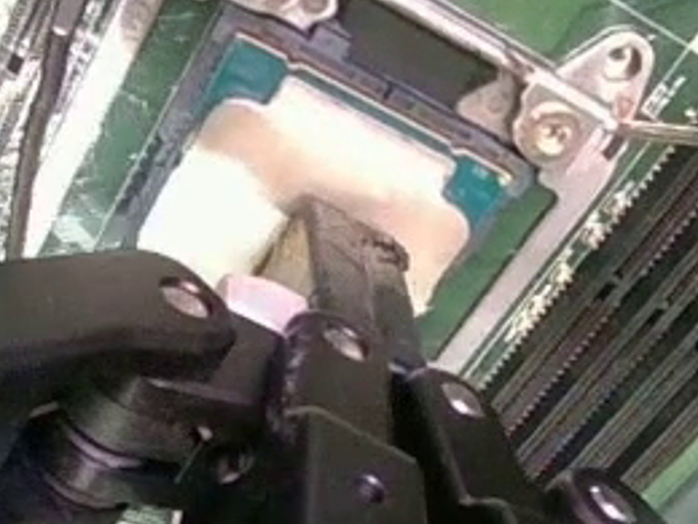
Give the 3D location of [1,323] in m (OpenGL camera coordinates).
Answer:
(-0.030, -0.005, -0.089)

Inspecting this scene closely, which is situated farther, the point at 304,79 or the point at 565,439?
the point at 565,439

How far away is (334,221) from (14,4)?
5.3 centimetres

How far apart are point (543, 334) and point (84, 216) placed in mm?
77

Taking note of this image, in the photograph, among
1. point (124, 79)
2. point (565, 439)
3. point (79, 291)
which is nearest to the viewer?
point (79, 291)

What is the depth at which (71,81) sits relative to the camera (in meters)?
0.149

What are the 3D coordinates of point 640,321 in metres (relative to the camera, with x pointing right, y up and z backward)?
(0.047, -0.010, -0.176)

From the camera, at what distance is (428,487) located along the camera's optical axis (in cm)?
11.2

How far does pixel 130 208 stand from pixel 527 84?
6.0cm

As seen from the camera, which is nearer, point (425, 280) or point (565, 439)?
point (425, 280)

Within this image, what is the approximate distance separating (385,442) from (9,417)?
0.124 feet

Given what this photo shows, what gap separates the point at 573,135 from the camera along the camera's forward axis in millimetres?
154

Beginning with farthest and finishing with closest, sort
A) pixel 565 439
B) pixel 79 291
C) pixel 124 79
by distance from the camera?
pixel 565 439, pixel 124 79, pixel 79 291

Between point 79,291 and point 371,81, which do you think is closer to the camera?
point 79,291

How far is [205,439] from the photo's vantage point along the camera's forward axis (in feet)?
0.354

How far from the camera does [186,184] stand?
0.499 feet

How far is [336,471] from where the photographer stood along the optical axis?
90 millimetres

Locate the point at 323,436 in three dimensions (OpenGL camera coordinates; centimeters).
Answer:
(-0.2, -1.5, -9.4)

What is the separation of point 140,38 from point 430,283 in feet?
0.182

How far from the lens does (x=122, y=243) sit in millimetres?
161

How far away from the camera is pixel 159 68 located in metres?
0.149

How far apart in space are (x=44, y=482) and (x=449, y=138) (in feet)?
0.260

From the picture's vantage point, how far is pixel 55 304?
96mm
